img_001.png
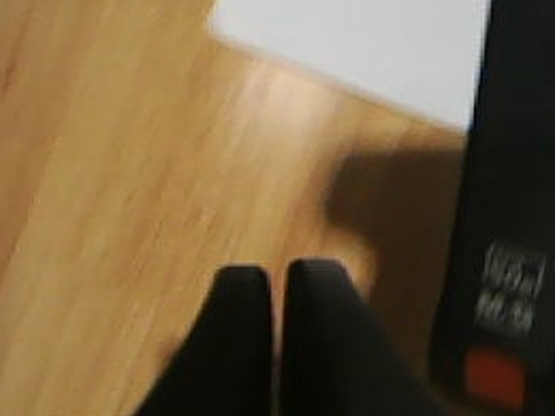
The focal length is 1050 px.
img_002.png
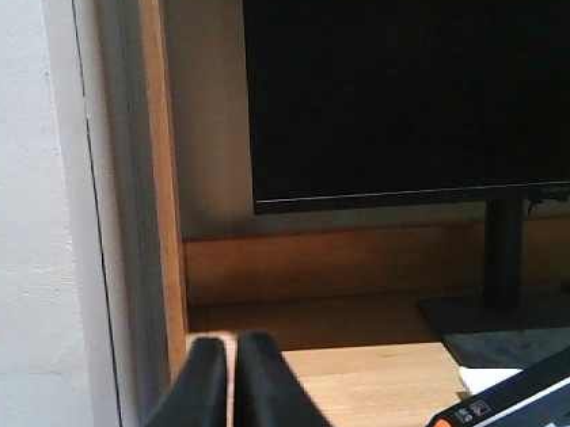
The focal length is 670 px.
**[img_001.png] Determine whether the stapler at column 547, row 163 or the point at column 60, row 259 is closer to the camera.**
the stapler at column 547, row 163

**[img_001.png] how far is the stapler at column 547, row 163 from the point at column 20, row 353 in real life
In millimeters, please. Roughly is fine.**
about 203 millimetres

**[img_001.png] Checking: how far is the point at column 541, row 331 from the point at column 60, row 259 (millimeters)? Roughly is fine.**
about 175 millimetres

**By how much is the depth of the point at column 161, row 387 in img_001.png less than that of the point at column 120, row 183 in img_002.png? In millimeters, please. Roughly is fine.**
538 millimetres

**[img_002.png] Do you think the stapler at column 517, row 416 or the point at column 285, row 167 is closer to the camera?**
the stapler at column 517, row 416

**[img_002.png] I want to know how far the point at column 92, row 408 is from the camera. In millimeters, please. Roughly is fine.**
about 549 millimetres

